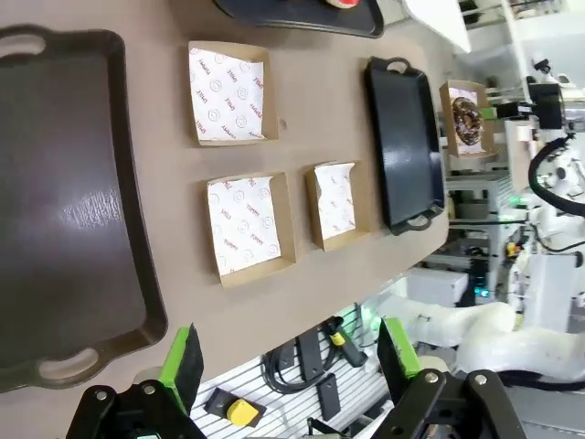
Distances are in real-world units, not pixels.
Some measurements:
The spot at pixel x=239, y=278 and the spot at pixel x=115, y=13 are 41.0 cm apart.
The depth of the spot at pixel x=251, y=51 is 44.9 cm.
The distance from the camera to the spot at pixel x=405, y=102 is 74.2 cm.
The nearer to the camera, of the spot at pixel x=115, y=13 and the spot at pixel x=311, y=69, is the spot at pixel x=115, y=13.
